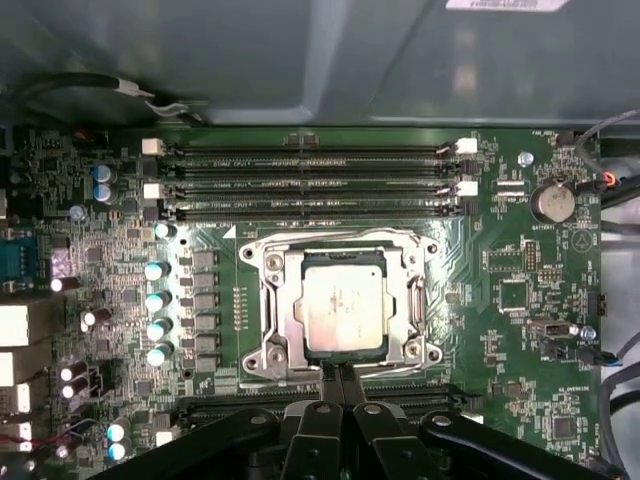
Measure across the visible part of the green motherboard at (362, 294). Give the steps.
Real span ≈ 28.2 cm
Endpoints: (66, 304), (599, 287)
Span in pixels = √((599 − 66)² + (304 − 287)²) = 533 px
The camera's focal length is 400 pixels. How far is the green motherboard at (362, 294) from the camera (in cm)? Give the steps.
Depth = focal length × real span / span in pixels = 400 × 28.2 / 533 = 21.2 cm
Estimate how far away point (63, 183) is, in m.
0.194
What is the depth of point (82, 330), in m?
0.193
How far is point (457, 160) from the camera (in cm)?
19.8
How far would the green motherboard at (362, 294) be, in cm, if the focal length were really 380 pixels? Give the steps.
Depth = focal length × real span / span in pixels = 380 × 28.2 / 533 = 20.1 cm
